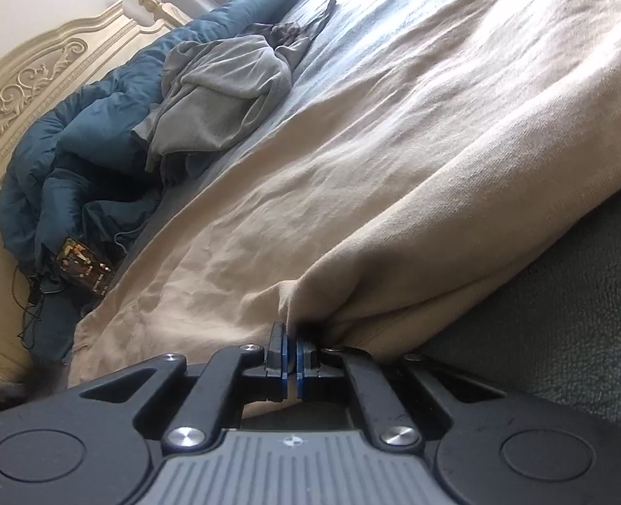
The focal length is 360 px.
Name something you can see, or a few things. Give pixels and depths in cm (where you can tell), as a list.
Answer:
- crumpled grey garment [217, 100]: 52.3 cm
- carved cream headboard [2, 104]: 86.0 cm
- teal duvet [66, 153]: 70.0 cm
- blue-grey sheet [375, 7]: 35.2 cm
- dark fleecy blanket [614, 300]

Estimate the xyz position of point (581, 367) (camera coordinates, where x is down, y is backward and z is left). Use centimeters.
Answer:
(2.8, -6.6, -6.5)

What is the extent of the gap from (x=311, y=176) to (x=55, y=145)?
0.923 m

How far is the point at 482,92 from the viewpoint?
0.131 meters

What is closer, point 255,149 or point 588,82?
point 588,82

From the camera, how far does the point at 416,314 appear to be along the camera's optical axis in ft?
0.320

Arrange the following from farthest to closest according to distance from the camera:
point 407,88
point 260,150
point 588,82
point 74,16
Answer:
point 74,16 > point 260,150 > point 407,88 > point 588,82

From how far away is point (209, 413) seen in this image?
6.1 cm

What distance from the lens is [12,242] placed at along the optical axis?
0.720m

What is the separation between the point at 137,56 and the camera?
2.894 feet

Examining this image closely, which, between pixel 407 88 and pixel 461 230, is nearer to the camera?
pixel 461 230

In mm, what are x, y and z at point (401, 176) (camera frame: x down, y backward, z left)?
(-30, -141, -37)

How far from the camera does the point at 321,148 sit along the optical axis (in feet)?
0.716

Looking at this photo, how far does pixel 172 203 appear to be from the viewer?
568mm

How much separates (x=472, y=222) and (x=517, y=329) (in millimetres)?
32

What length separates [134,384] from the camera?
2.79 inches

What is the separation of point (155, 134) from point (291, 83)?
1.023 feet

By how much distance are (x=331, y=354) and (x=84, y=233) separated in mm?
737
